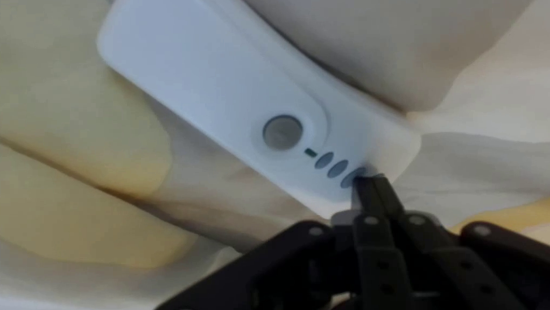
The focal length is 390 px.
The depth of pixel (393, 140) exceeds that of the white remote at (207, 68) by 27 mm.
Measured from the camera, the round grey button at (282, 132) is 148 mm away.
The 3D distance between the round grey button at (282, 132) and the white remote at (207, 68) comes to 35 mm.
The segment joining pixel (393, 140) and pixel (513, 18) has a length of 60 mm.
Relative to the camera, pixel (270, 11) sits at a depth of 138 mm.
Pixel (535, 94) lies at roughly 156 mm from the camera.
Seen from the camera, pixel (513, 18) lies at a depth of 135 mm.
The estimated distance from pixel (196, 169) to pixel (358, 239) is 87 mm.
